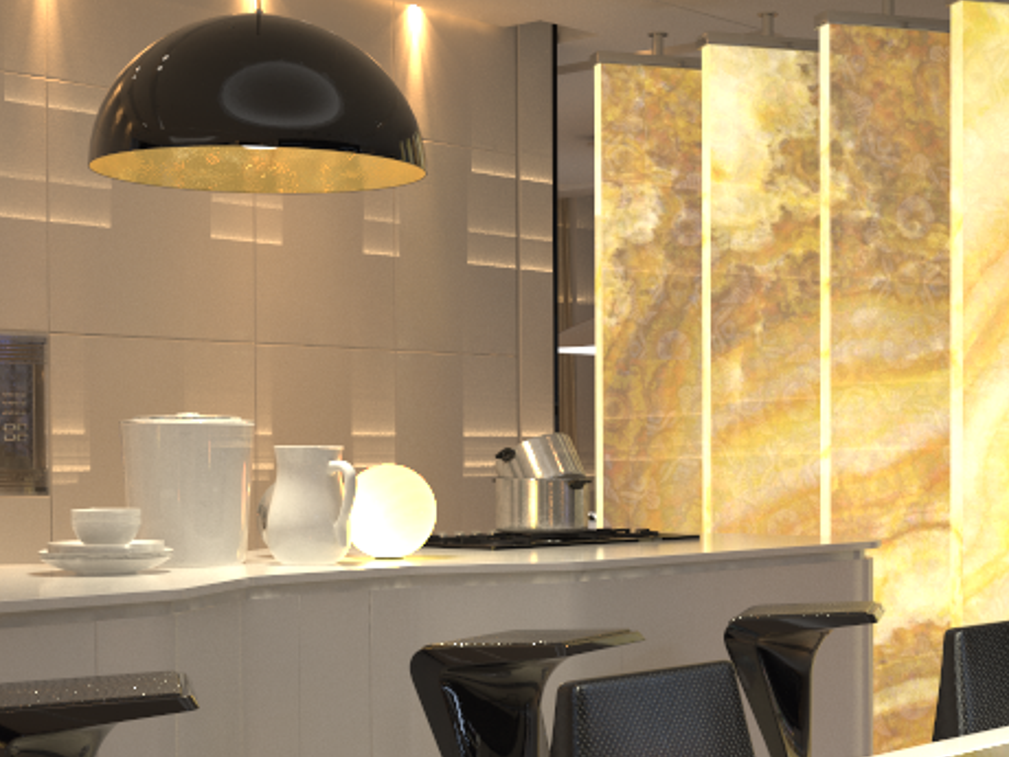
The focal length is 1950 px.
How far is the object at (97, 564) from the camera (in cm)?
393.2
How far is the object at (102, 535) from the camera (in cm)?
393.0
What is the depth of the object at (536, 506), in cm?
519.7
